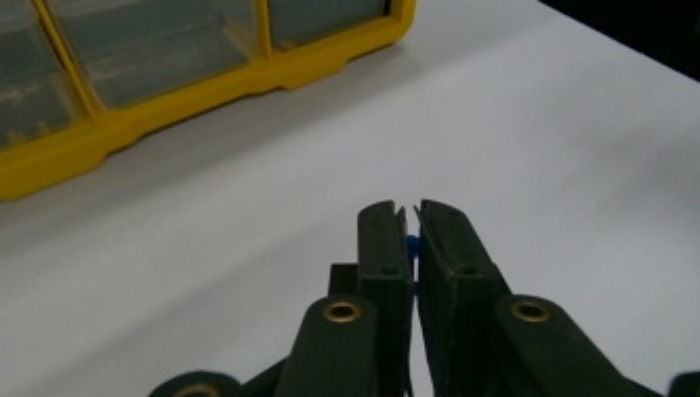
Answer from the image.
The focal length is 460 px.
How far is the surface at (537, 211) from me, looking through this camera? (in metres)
0.28 m
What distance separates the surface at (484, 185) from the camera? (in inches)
12 in
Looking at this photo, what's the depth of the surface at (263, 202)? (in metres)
0.28 m
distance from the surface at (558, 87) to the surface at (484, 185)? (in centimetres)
14 cm
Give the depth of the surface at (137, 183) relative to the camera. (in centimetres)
28 cm
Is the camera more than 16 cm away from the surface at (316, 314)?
no
